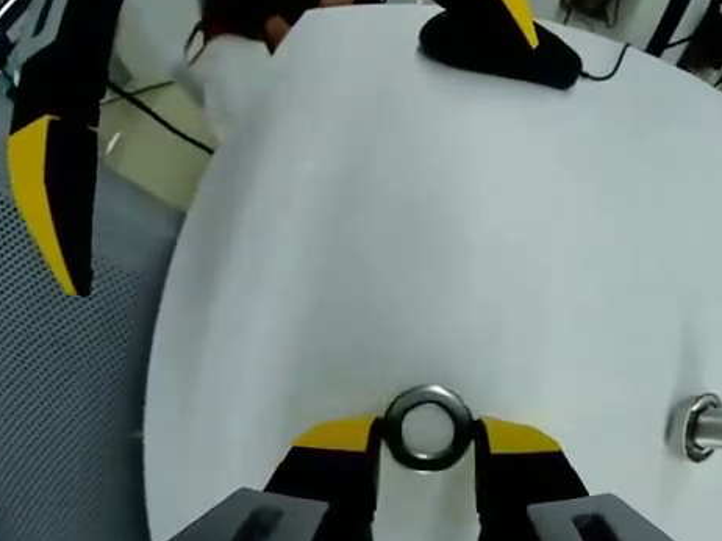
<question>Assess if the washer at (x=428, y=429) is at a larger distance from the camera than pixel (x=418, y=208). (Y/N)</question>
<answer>N</answer>
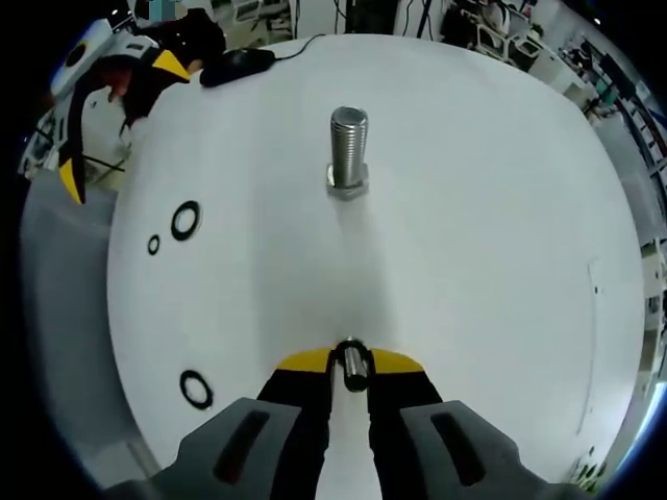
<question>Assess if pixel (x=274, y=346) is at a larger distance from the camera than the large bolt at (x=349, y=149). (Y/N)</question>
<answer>Y</answer>
